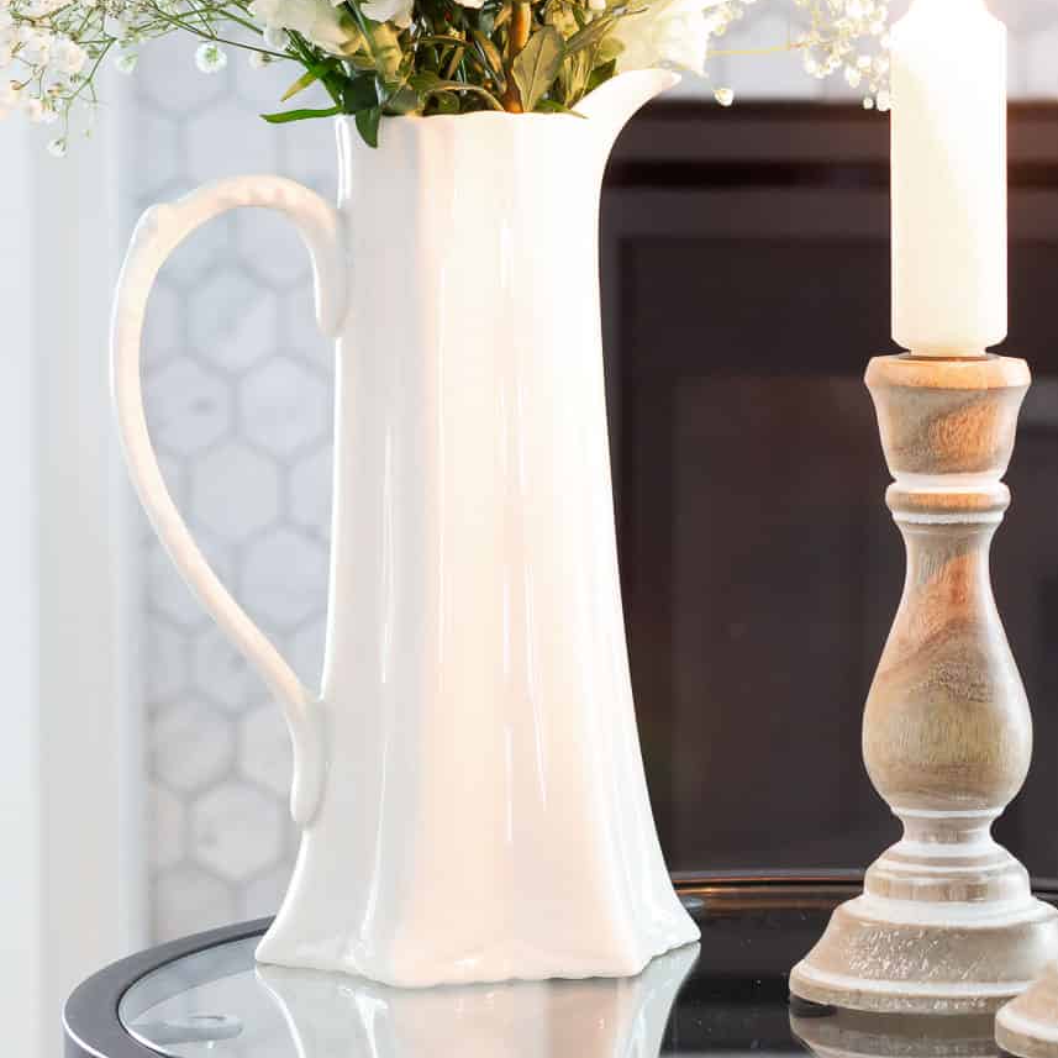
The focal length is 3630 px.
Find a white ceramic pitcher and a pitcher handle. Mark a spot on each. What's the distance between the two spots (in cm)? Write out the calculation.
White ceramic pitcher: at (453, 566), depth ≈ 114.4 cm
Pitcher handle: at (141, 449), depth ≈ 116.0 cm
Gap in the image plane ≈ 10.8 cm
Depth gap = 116.0 - 114.4 = 1.6 cm
Total distance = √(gap in the image plane² + depth gap²) = √(10.8² + 1.6²) = 10.9 cm
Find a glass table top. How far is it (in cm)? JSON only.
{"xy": [720, 1030], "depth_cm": 109.1}
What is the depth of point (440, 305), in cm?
115.0
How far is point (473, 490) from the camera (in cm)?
114.7
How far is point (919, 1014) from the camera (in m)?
1.099
